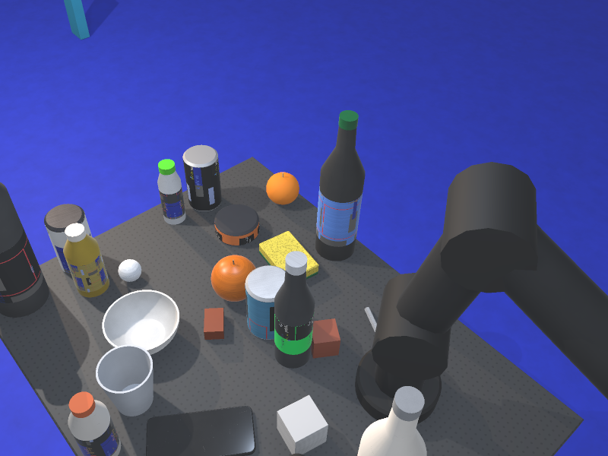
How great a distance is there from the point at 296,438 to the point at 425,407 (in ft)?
0.65

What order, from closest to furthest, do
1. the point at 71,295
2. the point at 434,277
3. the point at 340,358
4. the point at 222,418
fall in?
the point at 434,277 < the point at 222,418 < the point at 340,358 < the point at 71,295

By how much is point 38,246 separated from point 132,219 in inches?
37.62

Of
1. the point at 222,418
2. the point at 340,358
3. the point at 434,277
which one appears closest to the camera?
the point at 434,277

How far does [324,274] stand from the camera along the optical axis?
3.648ft

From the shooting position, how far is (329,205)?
1041 millimetres

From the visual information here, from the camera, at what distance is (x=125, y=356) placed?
899mm

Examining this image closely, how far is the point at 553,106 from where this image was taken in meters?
2.66

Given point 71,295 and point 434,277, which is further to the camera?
point 71,295

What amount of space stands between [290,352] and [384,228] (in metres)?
1.21

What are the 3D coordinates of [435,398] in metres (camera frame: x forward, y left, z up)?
(0.907, -0.197, -0.255)

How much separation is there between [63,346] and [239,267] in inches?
12.27

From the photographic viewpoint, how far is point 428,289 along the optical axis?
73.2cm

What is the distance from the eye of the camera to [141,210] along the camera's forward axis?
2.12 meters

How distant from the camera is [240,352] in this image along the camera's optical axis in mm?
991

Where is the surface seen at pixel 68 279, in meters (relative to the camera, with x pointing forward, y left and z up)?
(1.083, 0.421, -0.091)

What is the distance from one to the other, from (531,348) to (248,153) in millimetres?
1233

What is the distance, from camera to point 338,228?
1.07m

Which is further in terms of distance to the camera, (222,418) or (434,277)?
(222,418)

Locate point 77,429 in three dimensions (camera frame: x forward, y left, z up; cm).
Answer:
(78.3, 29.3, -26.0)

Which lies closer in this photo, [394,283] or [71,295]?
[394,283]

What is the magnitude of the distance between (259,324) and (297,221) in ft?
0.95

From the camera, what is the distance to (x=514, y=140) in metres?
2.48
